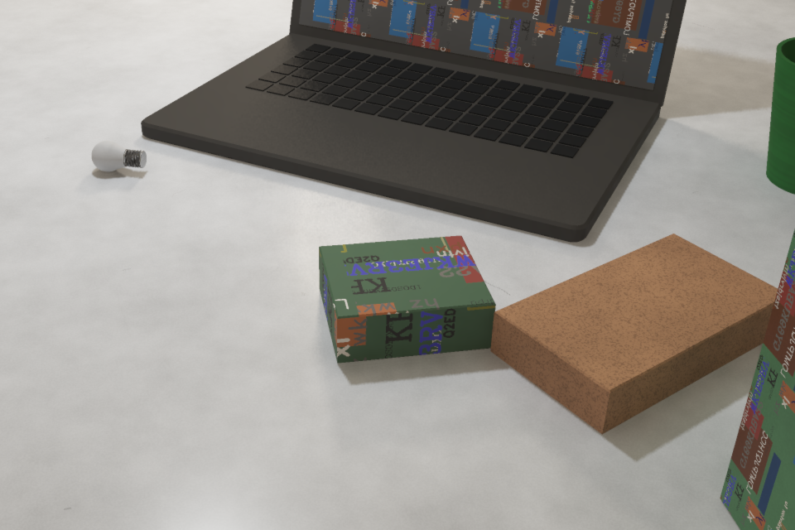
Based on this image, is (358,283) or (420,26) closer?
(358,283)

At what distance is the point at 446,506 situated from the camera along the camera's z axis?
1.391 ft

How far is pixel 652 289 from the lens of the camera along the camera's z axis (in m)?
0.523

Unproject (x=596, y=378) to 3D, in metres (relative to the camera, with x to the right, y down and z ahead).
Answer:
(0.091, 0.052, 0.458)

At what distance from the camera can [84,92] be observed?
0.790m

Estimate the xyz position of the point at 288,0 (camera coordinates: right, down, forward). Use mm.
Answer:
(-109, -266, 1004)

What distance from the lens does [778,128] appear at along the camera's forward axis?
0.668m

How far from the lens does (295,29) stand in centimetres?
88.4

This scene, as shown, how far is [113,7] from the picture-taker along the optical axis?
3.183ft

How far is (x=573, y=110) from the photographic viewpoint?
2.477ft

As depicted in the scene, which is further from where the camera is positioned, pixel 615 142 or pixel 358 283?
pixel 615 142

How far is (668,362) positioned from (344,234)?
0.733ft

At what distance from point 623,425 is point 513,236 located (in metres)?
0.177

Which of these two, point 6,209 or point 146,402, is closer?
point 146,402

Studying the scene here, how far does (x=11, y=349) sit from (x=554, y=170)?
359mm

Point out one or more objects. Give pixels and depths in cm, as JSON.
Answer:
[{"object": "box", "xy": [634, 330], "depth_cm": 49.2}]

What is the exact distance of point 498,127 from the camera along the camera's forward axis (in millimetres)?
724

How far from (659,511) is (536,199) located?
0.256 metres
